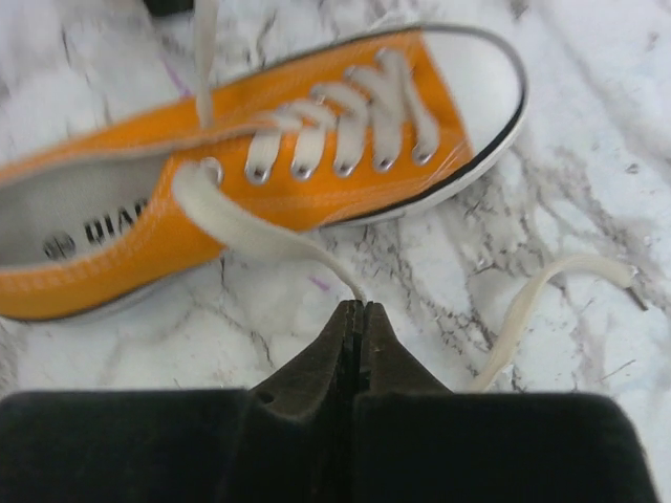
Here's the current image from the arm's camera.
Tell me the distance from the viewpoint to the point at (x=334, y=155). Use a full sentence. The photo places the point at (x=334, y=155) at a depth of 17.6 cm.
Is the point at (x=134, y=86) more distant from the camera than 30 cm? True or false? False.
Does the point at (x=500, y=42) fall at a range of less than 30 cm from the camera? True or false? True.
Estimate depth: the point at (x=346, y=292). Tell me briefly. The point at (x=346, y=292) is at a depth of 22.4 cm.
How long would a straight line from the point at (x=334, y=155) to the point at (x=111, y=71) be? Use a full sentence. The point at (x=111, y=71) lies at a distance from the point at (x=334, y=155) of about 12.9 cm.
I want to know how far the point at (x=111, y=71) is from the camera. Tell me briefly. The point at (x=111, y=71) sits 22.8 cm from the camera.
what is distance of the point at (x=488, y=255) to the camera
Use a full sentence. The point at (x=488, y=255) lies at roughly 23.0 cm from the camera.
